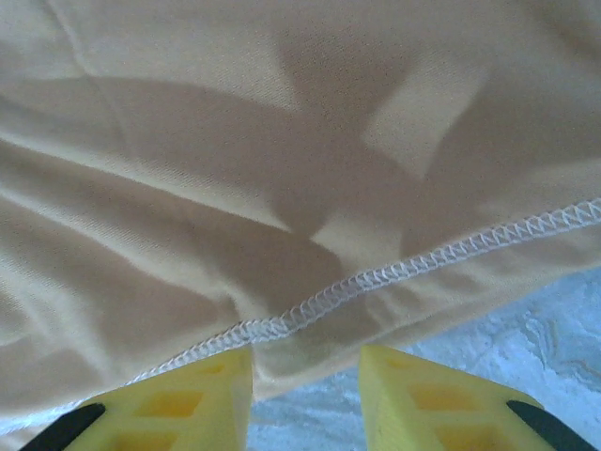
Move the jaws to point at the fabric near (211, 159): how far each way? Give it in cm. Number only. Count right and down as positive.
Answer:
(-2.4, -4.7)
Compute the distance along the gripper's forward axis from the finger tips to the fabric near (211, 159). Give it in cm. Number only.
Answer:
2.3
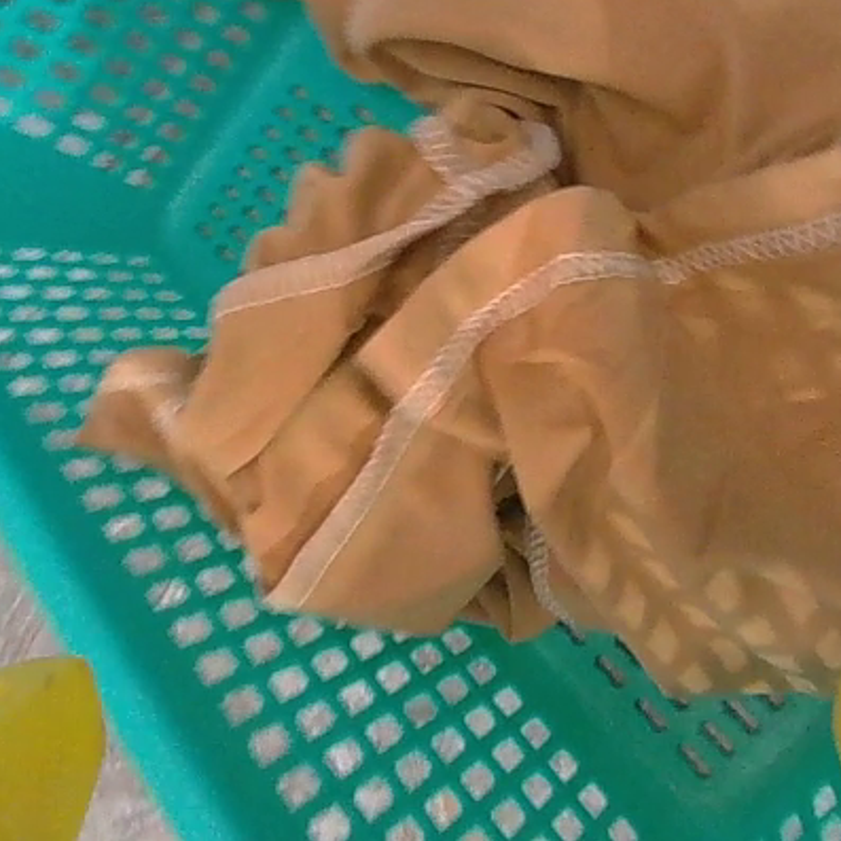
Move the jaws to point at the basket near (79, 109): how far each way? Give it in cm. Number only. Use signs: + is right and down.
Answer:
(-12.9, -3.6)
Compute the distance along the gripper's forward axis from the finger tips to the basket. Give it in cm. Number only.
Answer:
22.2
